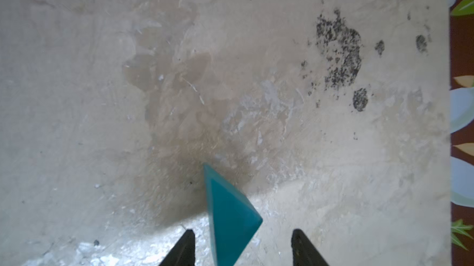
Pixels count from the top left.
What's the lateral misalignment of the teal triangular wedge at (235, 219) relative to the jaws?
left: 0.003 m

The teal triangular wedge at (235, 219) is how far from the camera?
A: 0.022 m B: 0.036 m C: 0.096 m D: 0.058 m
C

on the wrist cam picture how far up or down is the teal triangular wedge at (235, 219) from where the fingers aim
up: 0.008 m

